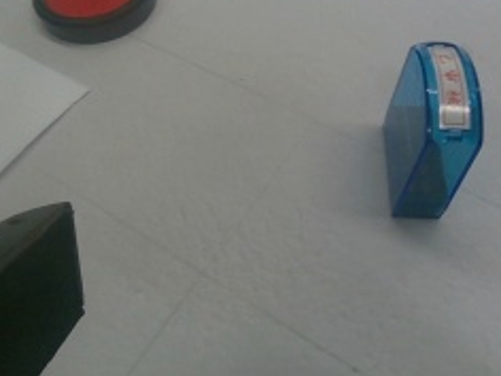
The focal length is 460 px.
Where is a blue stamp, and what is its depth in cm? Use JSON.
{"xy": [434, 128], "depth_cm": 15.4}
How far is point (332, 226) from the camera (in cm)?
19.7
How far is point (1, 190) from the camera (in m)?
0.213
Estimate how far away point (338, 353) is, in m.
0.171
